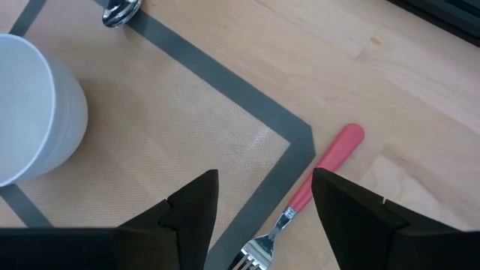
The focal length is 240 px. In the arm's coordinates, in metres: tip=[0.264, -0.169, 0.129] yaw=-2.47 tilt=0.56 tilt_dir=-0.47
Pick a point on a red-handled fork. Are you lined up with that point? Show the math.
Red-handled fork: pixel (341, 148)
Where the gripper would land: (287, 174)
Error right in the image: about 0.051 m
Error up in the image: about 0.024 m
Image right, in the arm's axes = (cos(yaw), sin(yaw)) = (cos(-2.47), sin(-2.47)) = (-0.783, -0.622)
Image up, in the arm's axes = (-sin(yaw), cos(yaw)) = (0.622, -0.783)
Move = error right * image right + error up * image up = 0.051 * (-0.783, -0.622) + 0.024 * (0.622, -0.783) = (-0.025, -0.051) m
New position = tip + move = (0.264, -0.169) + (-0.025, -0.051) = (0.239, -0.220) m
Length of the move = sqrt((-0.025)^2 + (-0.051)^2) = 0.057 m
Lined up (within 0.02 m)? 0.057 >= 0.02, so no
